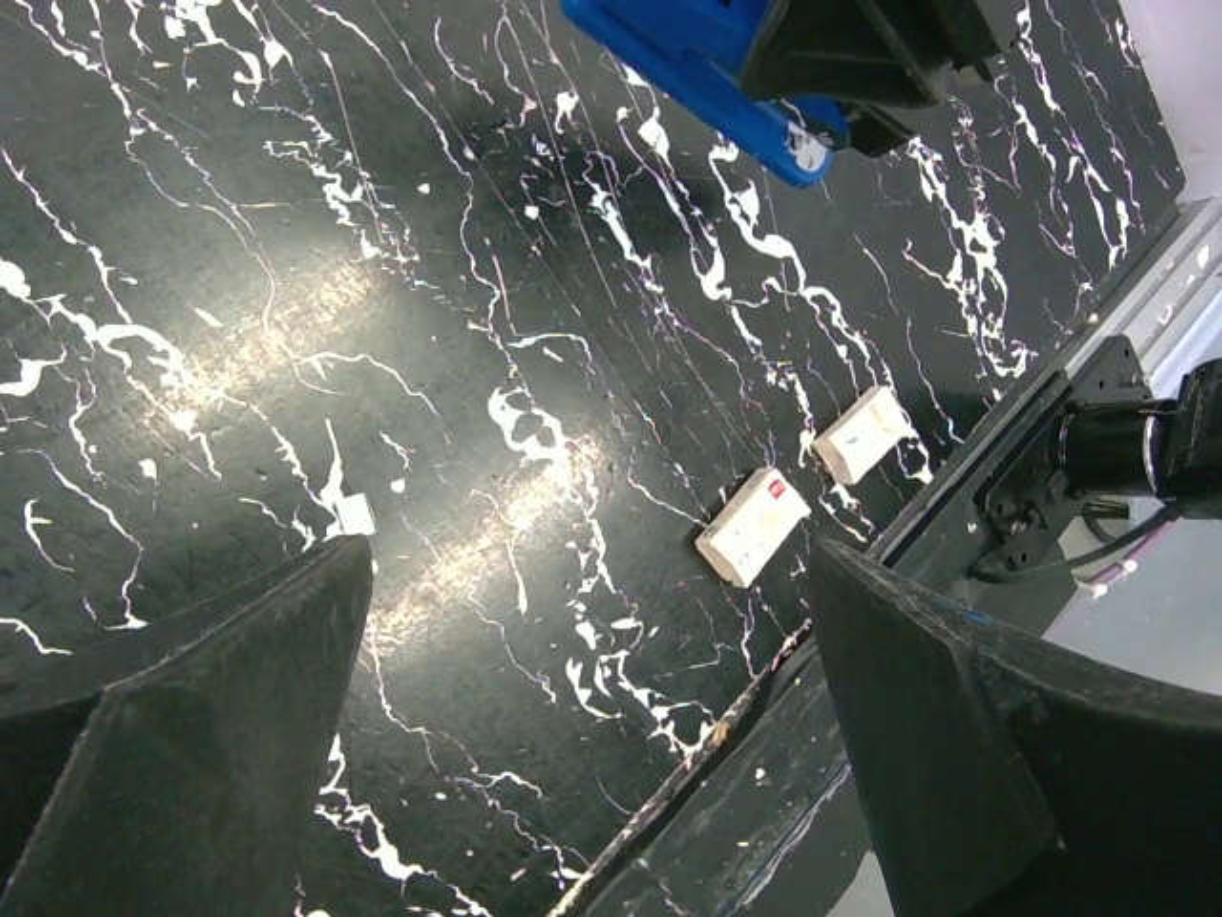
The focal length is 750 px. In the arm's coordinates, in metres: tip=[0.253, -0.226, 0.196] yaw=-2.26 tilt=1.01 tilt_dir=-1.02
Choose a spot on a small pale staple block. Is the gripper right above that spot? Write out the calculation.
Small pale staple block: pixel (760, 514)
Where the gripper would land: (389, 527)
Gap right in the picture ≈ 0.177 m
Gap up in the picture ≈ 0.007 m
Picture right, in the arm's axes = (cos(yaw), sin(yaw)) = (cos(-2.26), sin(-2.26)) = (-0.636, -0.772)
Picture up, in the arm's axes = (-sin(yaw), cos(yaw)) = (0.772, -0.636)
Move = gap right × picture right + gap up × picture up = 0.177 × (-0.636, -0.772) + 0.007 × (0.772, -0.636) = (-0.107, -0.141) m
Goal = tip + move = (0.253, -0.226) + (-0.107, -0.141) = (0.146, -0.367) m
Length of the move = √((-0.107)² + (-0.141)²) = 0.177 m
Lined up (within 0.02 m)? 0.177 ≥ 0.02, so no
